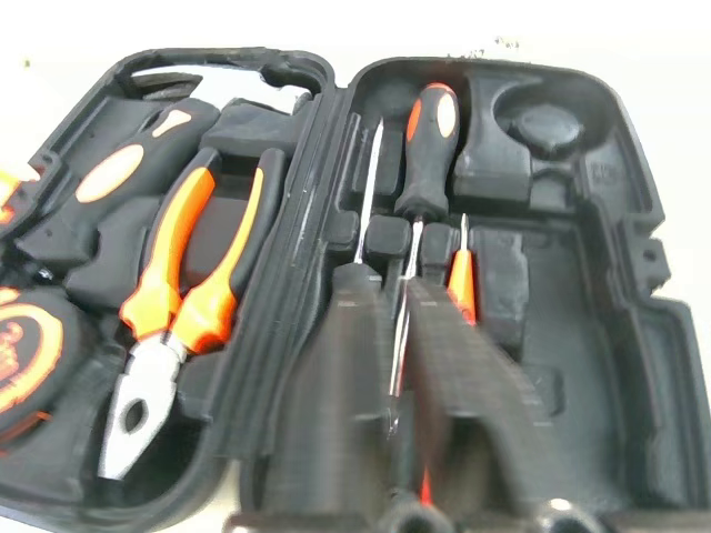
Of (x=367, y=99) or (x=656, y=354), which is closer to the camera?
(x=656, y=354)

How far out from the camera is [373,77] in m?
0.23

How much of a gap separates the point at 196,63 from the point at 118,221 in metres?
0.11

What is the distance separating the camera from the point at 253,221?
182 millimetres

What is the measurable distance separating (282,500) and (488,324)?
0.372ft

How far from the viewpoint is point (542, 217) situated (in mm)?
192

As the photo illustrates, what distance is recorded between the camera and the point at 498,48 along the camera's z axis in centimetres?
24.9

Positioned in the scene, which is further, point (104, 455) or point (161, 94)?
point (161, 94)

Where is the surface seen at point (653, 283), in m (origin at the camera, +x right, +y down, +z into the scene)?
(0.109, 0.005, 0.158)

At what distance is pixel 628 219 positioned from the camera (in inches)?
6.66

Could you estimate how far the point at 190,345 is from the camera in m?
0.16

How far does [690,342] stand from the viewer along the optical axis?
14.3 cm

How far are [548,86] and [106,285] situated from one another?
0.23 meters

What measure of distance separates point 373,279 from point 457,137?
88mm

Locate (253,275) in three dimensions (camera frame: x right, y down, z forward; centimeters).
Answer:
(-3.8, 0.3, 16.7)

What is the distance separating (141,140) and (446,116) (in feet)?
0.47

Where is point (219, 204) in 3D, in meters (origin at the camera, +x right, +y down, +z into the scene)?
(-0.060, -0.029, 0.196)

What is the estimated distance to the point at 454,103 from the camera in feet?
0.72

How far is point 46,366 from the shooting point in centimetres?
15.2

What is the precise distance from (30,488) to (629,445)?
190 millimetres

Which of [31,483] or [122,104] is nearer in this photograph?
[31,483]
